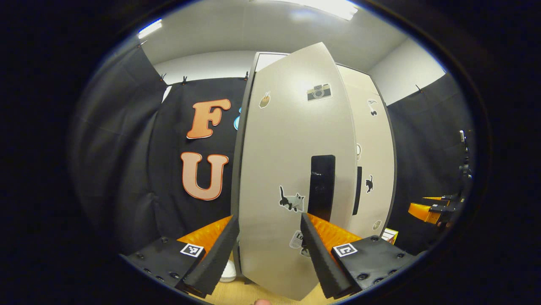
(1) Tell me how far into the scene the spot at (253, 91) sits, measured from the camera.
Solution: 0.387 metres.
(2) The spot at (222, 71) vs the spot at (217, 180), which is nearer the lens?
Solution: The spot at (217, 180).
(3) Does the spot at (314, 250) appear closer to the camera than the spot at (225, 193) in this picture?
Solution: Yes.
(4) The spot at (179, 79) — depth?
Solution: 0.871 metres.
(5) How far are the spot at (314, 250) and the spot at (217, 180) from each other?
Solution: 0.807 metres.
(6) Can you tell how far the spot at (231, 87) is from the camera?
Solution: 0.926 metres.
